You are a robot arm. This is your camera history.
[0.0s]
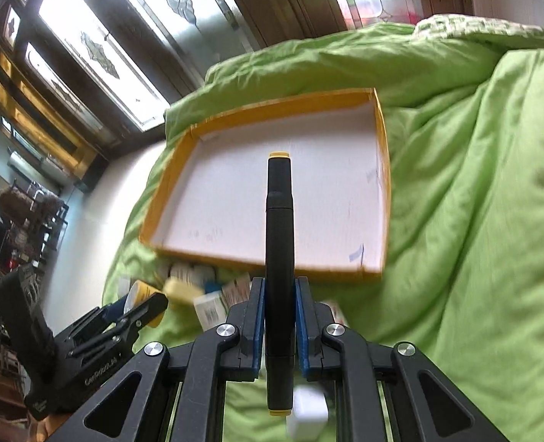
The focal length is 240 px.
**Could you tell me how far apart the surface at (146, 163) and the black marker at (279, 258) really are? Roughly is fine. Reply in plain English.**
Around 74 in, point to point.

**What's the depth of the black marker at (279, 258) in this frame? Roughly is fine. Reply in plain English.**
Roughly 4 in.

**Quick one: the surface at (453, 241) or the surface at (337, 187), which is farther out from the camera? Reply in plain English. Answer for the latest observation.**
It's the surface at (337, 187).

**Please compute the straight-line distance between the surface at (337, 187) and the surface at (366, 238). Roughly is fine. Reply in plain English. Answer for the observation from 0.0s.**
roughly 3 in

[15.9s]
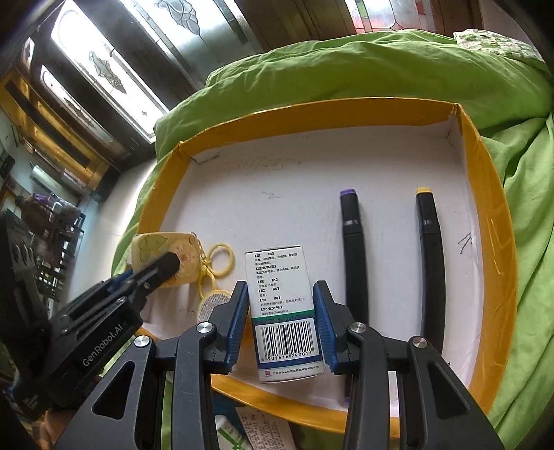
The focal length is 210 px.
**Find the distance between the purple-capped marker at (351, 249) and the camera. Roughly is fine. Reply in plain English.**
Looks like 5 in.

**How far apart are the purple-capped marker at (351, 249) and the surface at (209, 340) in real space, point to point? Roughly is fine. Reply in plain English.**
I get 4 in.

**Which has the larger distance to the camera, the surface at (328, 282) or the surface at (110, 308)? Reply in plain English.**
The farther one is the surface at (328, 282).

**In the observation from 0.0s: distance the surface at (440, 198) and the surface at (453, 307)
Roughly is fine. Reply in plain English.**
About 4 in, straight-line.

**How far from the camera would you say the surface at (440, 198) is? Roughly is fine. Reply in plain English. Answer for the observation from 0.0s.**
Roughly 8 in from the viewpoint.

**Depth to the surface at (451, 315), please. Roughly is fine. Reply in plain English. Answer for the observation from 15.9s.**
Estimated at 4 in.

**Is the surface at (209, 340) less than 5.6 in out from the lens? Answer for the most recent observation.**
Yes

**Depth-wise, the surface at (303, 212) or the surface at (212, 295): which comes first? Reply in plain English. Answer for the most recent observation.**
The surface at (212, 295) is in front.

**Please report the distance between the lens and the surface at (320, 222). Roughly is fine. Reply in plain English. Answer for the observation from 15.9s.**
About 6 in.

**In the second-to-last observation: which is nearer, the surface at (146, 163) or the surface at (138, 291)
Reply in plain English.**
Pretty sure it's the surface at (138, 291).

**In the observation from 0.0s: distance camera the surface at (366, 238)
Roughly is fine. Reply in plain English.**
Roughly 8 in.

